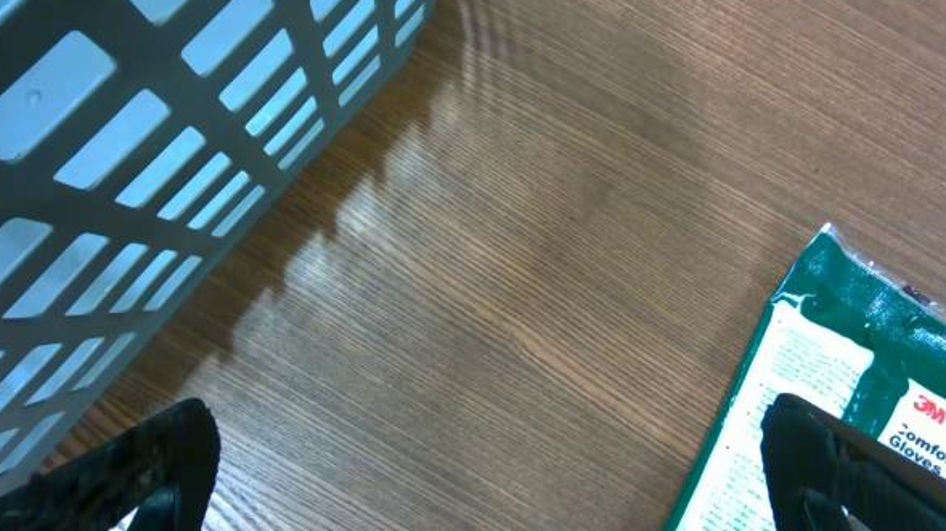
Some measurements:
In this image, the green package sits on the gripper's right.
The axial distance from the jaws to the green package is 137 millimeters.
